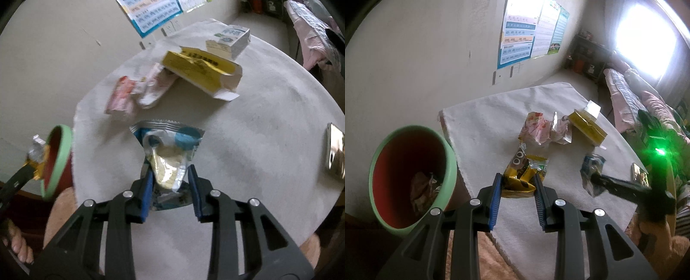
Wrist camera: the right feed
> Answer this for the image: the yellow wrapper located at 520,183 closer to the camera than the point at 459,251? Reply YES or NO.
NO
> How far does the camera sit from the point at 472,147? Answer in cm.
26.9 centimetres
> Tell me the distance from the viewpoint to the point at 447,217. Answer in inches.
2.6 inches
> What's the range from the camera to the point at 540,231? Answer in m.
0.194 metres
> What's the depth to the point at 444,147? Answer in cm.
22.1 centimetres
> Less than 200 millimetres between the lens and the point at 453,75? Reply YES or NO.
NO
